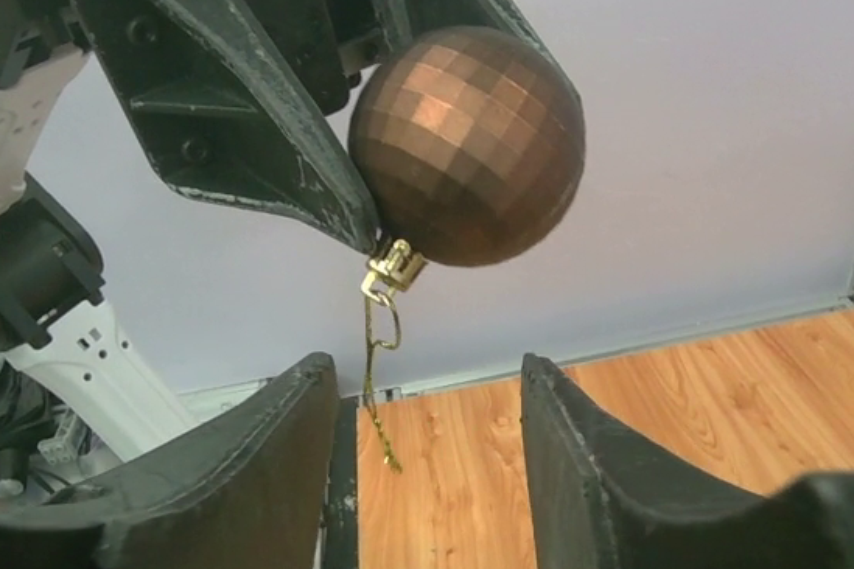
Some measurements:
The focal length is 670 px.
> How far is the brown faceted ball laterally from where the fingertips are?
0.8 cm to the right.
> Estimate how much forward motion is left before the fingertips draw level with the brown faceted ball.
1.4 cm.
